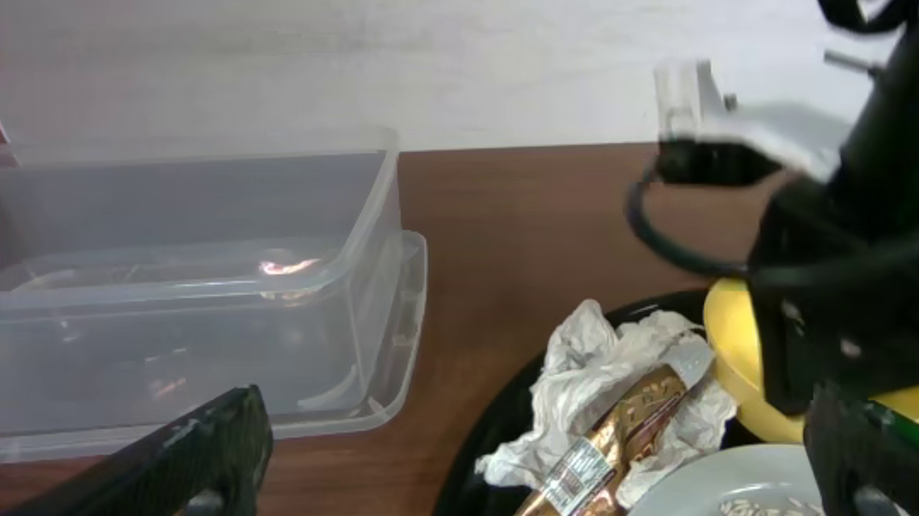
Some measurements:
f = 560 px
How far away from the fingertips is the white plate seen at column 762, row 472 in mm? Leave out the unit.
201

